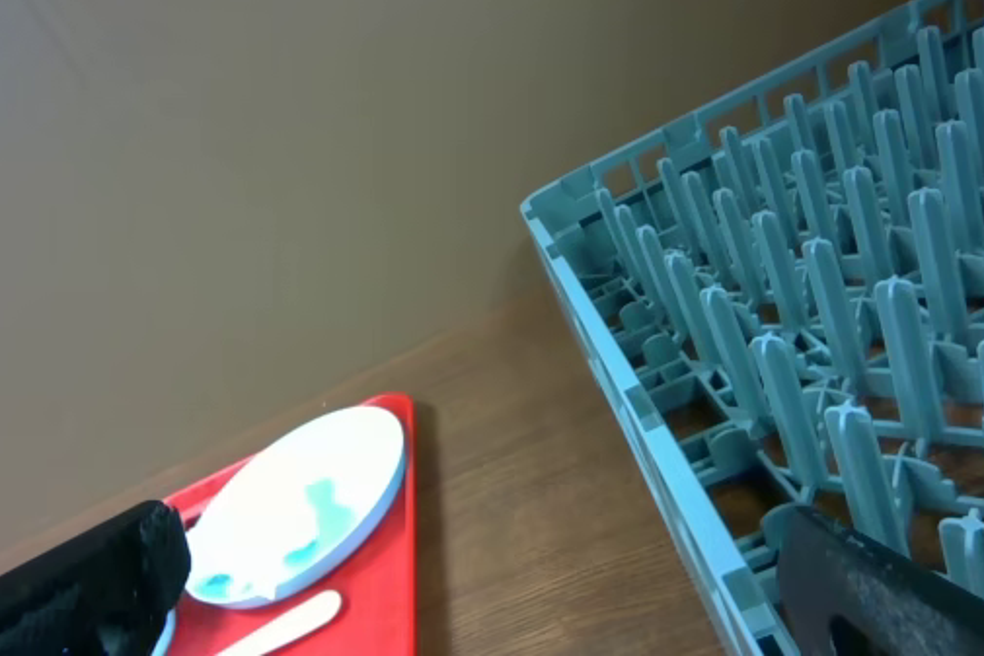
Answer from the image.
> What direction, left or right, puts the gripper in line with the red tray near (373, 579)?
Left
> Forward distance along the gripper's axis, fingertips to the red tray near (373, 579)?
0.204 meters
